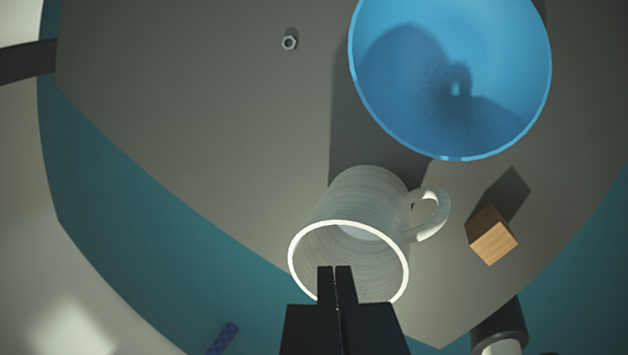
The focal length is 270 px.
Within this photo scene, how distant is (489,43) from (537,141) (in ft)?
0.32

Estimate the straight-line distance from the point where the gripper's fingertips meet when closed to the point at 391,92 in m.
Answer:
0.14

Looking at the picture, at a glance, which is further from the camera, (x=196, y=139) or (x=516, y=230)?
(x=196, y=139)

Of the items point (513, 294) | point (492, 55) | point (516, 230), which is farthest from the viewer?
point (513, 294)

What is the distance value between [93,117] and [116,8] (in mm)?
214

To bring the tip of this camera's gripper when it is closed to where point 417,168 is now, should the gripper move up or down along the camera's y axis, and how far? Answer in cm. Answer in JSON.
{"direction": "up", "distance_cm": 5.7}

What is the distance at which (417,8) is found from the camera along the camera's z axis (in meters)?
0.17

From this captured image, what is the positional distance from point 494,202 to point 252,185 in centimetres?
25.8

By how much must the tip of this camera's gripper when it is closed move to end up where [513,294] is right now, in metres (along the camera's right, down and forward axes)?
(0.234, 0.095, 0.108)

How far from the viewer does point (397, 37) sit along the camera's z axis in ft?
0.61

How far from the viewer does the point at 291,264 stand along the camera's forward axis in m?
0.19

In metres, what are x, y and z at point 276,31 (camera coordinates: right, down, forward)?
(-0.035, -0.136, 0.222)

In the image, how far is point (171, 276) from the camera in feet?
7.27

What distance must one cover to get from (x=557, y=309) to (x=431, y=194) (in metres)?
1.93

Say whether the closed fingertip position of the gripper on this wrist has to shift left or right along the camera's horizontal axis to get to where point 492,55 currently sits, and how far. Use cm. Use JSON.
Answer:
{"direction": "right", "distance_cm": 13.5}

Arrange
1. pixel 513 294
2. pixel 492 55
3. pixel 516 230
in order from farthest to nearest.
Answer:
pixel 513 294, pixel 516 230, pixel 492 55

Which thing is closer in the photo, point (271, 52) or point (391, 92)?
point (391, 92)

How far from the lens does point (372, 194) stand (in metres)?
0.19

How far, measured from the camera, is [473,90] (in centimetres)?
18.3

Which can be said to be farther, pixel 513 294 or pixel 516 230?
pixel 513 294

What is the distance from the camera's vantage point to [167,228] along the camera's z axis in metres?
1.89

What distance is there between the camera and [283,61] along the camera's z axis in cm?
23.1

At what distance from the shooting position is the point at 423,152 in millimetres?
185

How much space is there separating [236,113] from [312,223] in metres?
0.16

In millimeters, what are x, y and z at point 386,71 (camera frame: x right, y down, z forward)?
(58, -85, 195)

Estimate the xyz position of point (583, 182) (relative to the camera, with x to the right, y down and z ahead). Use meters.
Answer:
(0.270, 0.005, 0.169)

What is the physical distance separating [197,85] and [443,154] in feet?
0.86
